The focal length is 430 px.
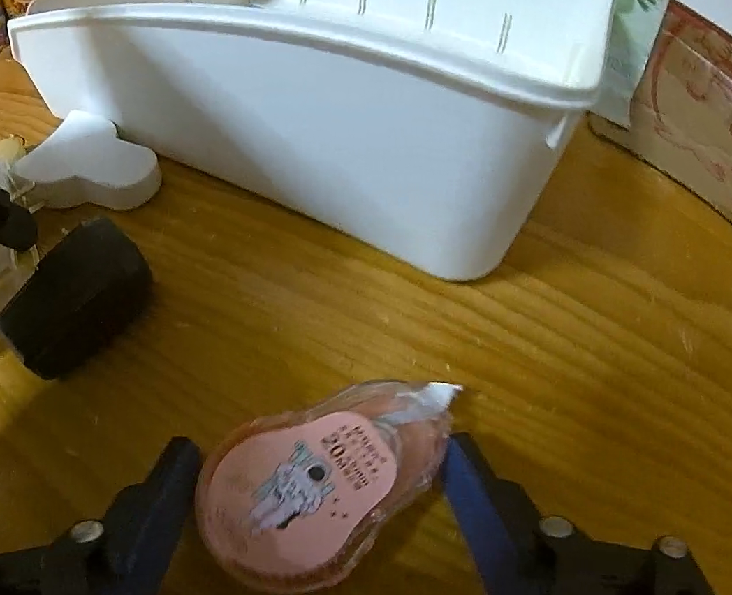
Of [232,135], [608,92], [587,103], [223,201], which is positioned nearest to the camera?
[587,103]

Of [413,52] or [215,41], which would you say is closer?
[413,52]

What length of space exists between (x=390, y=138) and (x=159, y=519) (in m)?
0.108

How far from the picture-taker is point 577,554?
0.212ft

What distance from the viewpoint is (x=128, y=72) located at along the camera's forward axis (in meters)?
0.138

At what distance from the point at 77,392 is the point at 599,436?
18.1 centimetres

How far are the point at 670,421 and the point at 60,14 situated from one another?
30.3cm

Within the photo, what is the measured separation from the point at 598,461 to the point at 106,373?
170 mm

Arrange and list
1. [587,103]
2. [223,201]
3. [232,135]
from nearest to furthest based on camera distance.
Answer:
[587,103]
[232,135]
[223,201]

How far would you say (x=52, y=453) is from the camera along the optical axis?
0.109 m

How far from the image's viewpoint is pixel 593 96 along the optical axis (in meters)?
0.082

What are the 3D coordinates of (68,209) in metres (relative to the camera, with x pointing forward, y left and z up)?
(0.169, 0.142, 0.046)

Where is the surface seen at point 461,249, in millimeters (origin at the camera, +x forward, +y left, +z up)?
(135, -30, 15)

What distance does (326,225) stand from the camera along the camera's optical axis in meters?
0.167

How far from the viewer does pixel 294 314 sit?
0.145 metres

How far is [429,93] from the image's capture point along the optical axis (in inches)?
3.60

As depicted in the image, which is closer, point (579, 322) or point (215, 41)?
point (215, 41)

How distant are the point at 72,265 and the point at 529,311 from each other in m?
0.164

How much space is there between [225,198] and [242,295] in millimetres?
52

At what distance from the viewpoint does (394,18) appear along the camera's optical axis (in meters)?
0.294

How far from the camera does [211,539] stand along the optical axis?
0.088 metres

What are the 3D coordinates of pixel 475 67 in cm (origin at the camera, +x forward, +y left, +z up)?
(8.1, -2.4, 4.9)

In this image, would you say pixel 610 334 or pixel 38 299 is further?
pixel 610 334
